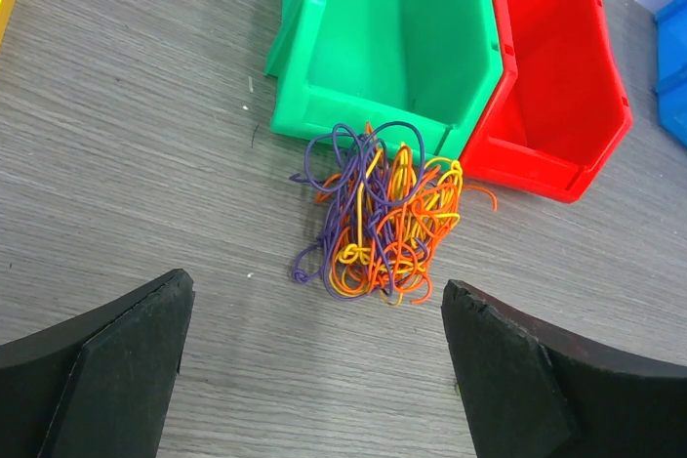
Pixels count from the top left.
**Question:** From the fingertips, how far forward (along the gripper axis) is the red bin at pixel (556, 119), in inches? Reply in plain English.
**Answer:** Along the tool axis, the red bin at pixel (556, 119) sits beyond the tool tip by 7.9in.

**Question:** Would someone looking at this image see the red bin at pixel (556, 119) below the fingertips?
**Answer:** No.

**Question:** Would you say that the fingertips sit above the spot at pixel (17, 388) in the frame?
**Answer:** Yes.

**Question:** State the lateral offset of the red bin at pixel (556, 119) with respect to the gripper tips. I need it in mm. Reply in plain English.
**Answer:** Centering the tool tip on the red bin at pixel (556, 119) calls for a sideways translation of 188mm right.

